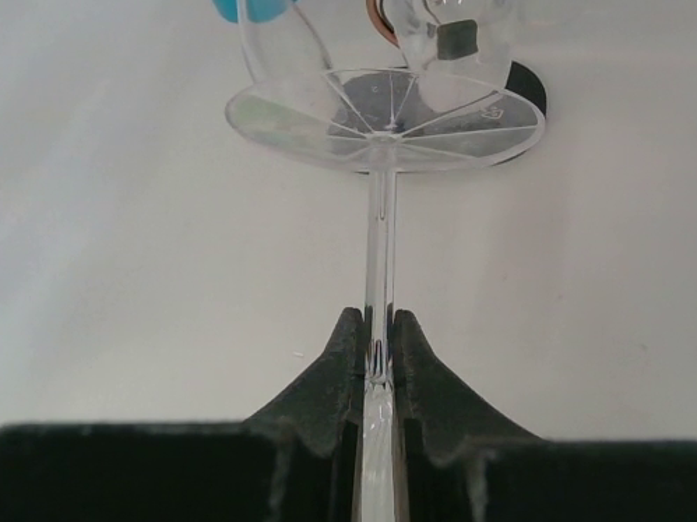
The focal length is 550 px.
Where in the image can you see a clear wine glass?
(386, 117)

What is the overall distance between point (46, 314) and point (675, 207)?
0.596m

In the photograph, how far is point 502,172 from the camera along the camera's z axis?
496 mm

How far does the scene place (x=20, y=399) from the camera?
1.724 ft

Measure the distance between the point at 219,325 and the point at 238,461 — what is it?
1.572ft

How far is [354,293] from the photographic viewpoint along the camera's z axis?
482 millimetres

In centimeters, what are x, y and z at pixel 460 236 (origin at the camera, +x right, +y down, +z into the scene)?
(10.0, -2.2, 48.0)

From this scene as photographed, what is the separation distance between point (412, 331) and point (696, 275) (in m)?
0.386

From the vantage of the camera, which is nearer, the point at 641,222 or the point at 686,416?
the point at 686,416

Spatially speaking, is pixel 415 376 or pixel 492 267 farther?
pixel 492 267

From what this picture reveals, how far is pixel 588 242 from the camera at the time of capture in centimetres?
44.6

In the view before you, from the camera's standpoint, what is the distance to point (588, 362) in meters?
0.406

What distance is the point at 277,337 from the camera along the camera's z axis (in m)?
0.485

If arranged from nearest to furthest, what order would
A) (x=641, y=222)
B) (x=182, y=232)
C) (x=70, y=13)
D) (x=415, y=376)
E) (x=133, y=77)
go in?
(x=415, y=376), (x=641, y=222), (x=182, y=232), (x=133, y=77), (x=70, y=13)

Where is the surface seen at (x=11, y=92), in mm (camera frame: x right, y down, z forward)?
(-438, -220, 735)

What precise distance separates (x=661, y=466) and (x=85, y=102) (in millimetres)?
770

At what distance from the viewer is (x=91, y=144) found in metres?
0.654

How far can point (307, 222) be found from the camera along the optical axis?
528 mm
